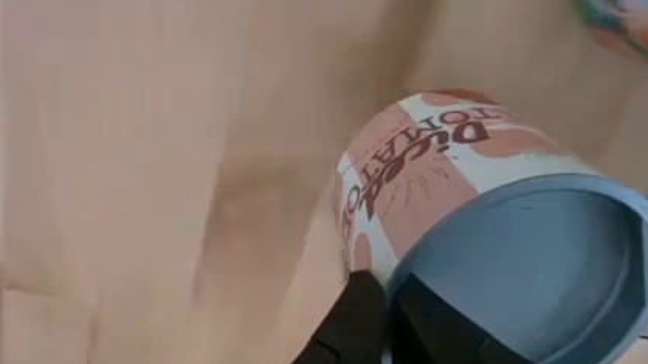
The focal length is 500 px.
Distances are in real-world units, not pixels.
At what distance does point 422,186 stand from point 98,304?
21.3cm

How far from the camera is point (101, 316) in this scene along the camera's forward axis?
260mm

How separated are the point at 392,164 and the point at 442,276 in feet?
0.095

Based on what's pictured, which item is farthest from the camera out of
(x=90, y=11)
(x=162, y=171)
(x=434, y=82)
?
(x=162, y=171)

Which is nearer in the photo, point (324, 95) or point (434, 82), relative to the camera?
point (434, 82)

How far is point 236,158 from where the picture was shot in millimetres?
223

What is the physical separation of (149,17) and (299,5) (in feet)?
0.190

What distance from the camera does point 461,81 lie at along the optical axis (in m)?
0.165

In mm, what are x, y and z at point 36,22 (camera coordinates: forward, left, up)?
(197, 110, 61)

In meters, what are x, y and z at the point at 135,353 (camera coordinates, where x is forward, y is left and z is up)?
(0.272, 0.104, -0.095)

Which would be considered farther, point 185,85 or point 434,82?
point 185,85

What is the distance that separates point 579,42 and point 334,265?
5.71 inches

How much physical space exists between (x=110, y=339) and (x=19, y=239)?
0.071 metres

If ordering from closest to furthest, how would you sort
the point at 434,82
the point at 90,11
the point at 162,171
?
the point at 434,82
the point at 90,11
the point at 162,171

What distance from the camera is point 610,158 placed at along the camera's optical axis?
0.581 feet

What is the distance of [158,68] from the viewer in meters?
0.205

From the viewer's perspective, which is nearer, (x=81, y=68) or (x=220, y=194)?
(x=81, y=68)

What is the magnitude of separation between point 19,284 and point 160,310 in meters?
0.070

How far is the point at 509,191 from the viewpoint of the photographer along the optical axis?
93 mm

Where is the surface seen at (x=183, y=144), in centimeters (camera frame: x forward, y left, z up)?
(22.0, 6.1, 1.6)

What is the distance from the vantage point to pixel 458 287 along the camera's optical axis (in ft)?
0.387

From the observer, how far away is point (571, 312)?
121 mm

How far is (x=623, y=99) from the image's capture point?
168 mm
